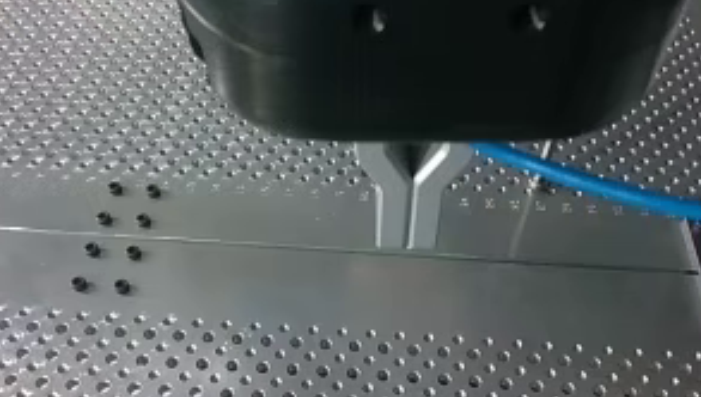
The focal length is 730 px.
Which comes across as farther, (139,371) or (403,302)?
(403,302)

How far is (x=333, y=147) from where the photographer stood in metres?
0.619

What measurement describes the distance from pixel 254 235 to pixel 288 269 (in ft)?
0.134

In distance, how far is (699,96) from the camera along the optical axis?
660mm

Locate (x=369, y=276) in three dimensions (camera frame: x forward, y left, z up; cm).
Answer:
(53.0, -1.4, -5.7)

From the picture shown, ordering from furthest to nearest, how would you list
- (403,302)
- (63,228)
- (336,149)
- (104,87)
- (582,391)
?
(104,87)
(336,149)
(63,228)
(403,302)
(582,391)

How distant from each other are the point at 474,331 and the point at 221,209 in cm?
21.5

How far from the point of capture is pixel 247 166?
0.599 m

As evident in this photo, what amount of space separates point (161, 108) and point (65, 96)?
87 millimetres

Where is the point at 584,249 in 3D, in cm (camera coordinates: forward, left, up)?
(54.8, -17.7, -3.9)

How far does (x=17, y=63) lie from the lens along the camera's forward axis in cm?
67.8

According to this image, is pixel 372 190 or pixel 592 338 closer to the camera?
pixel 592 338

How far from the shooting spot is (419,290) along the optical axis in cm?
52.2

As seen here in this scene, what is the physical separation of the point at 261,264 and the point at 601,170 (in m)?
0.289

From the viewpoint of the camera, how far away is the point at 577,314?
0.511 metres

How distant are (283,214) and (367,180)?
75mm

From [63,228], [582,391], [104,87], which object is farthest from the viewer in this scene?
[104,87]

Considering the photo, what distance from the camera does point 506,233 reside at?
0.557 m

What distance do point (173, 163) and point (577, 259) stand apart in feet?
1.080

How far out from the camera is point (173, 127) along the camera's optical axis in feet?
2.055

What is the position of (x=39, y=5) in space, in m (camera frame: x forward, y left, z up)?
(0.735, 0.313, 0.194)

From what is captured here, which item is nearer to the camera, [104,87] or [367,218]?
[367,218]

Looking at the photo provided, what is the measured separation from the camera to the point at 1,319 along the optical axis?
0.501 metres
